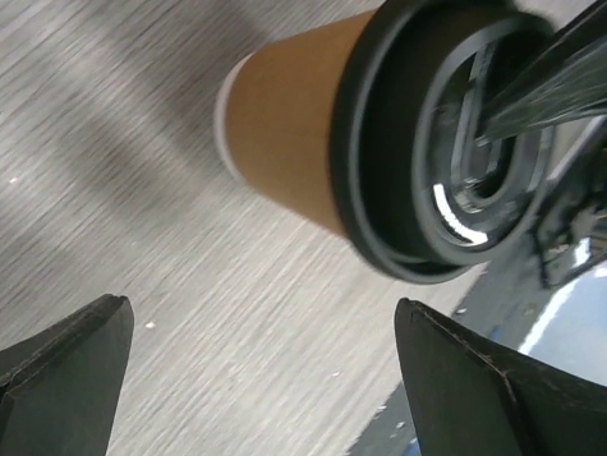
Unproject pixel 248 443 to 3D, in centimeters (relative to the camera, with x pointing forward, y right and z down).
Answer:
(25.5, -2.9, 11.2)

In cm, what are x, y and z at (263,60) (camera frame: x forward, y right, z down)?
(18.1, -1.4, -6.0)

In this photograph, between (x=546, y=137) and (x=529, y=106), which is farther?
(x=546, y=137)

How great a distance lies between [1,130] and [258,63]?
0.09 metres

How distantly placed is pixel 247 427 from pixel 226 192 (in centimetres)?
12.3

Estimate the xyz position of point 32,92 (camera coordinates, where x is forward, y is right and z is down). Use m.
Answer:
(0.158, -0.088, -0.044)

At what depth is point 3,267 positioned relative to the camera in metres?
0.16

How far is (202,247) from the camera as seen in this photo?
0.695 ft

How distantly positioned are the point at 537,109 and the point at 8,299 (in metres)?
0.17

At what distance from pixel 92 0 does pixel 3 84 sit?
0.04 metres

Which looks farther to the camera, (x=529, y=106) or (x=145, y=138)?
(x=145, y=138)

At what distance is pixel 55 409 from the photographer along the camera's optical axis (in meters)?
0.09

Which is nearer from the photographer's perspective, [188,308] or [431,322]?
[431,322]

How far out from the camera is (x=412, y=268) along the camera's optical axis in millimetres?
146

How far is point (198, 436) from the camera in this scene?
23.3cm

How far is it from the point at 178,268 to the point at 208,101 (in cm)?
6.9

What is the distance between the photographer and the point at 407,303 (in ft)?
0.46

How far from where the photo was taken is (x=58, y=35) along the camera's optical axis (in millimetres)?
159

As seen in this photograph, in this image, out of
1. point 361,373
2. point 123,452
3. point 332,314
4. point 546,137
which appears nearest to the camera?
point 546,137

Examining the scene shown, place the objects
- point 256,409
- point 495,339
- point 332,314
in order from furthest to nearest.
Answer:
1. point 495,339
2. point 332,314
3. point 256,409

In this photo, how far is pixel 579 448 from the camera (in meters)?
0.06

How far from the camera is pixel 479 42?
0.12 meters

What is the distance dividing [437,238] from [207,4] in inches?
4.94
